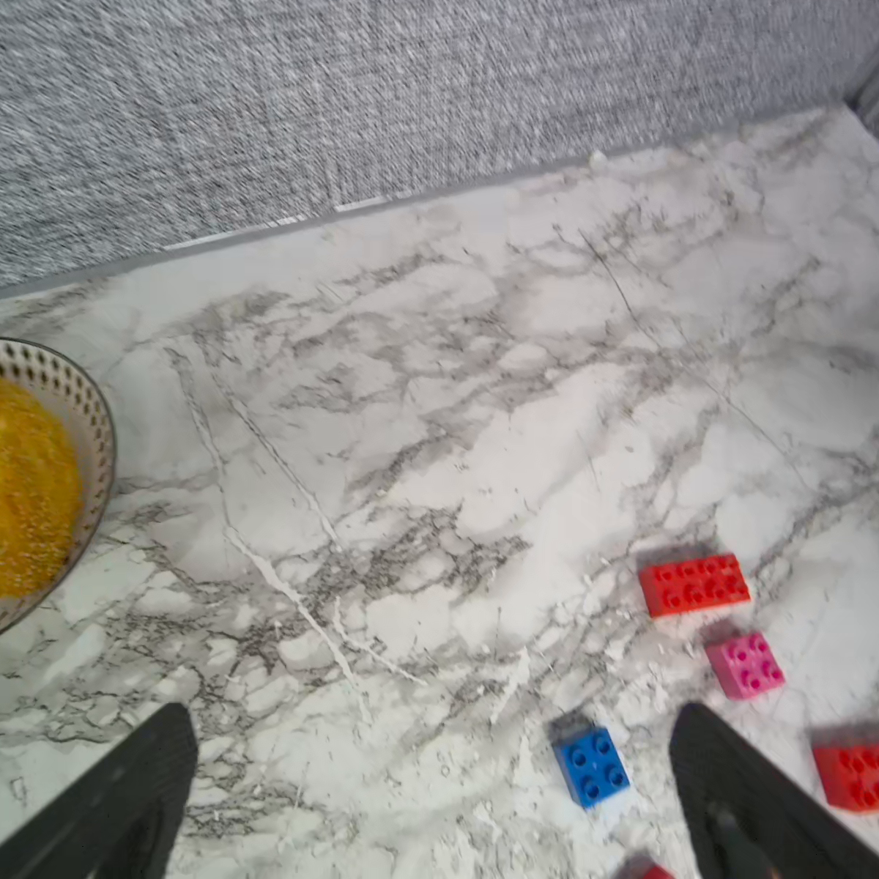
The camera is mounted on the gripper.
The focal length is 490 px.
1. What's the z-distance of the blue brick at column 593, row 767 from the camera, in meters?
approximately 0.284 m
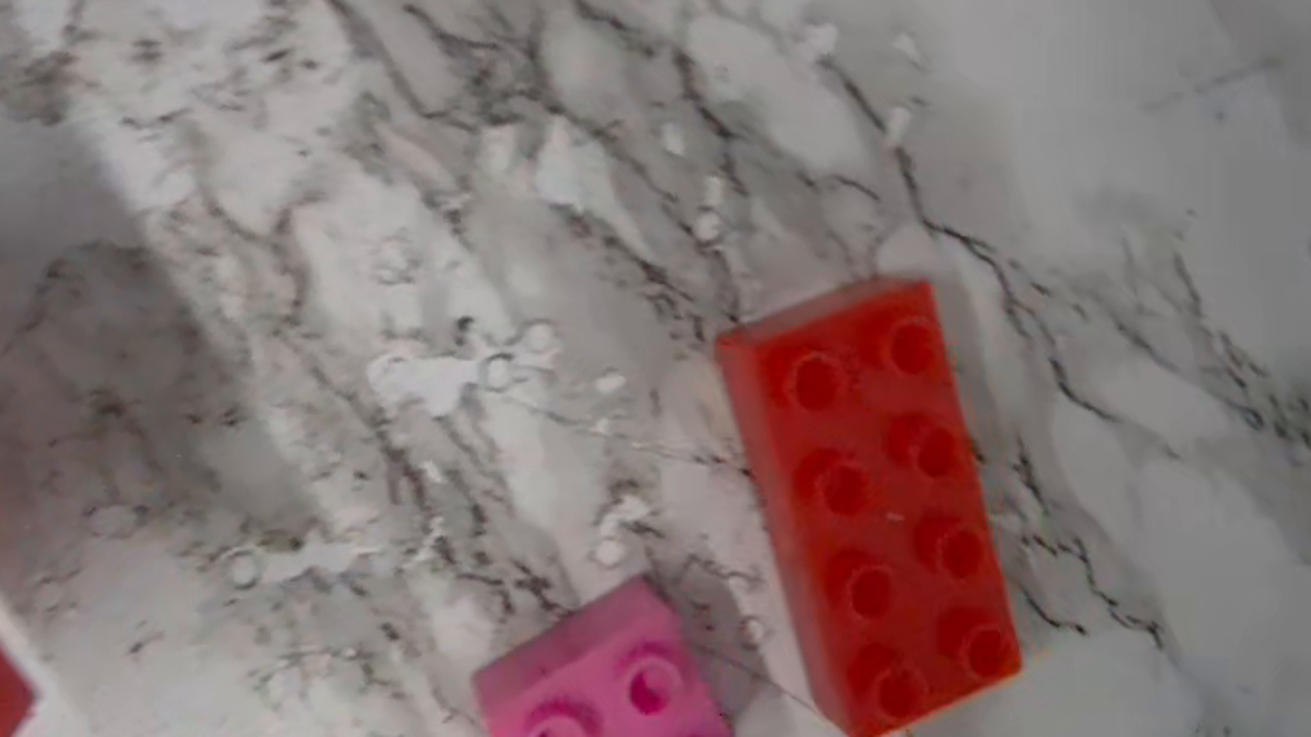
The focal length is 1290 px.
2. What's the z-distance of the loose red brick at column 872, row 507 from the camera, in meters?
approximately 0.200 m
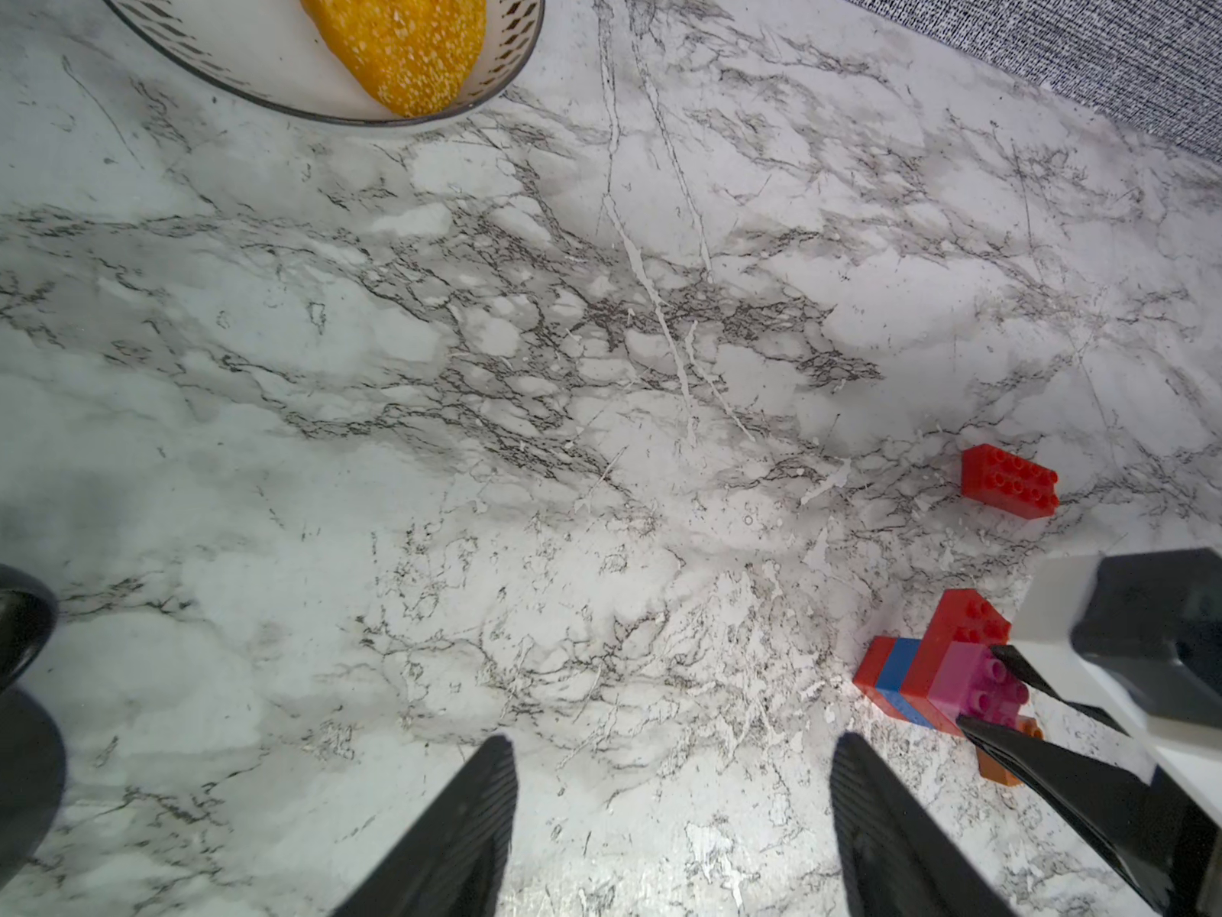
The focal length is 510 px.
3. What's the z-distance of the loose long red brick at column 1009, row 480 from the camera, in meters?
approximately 0.341 m
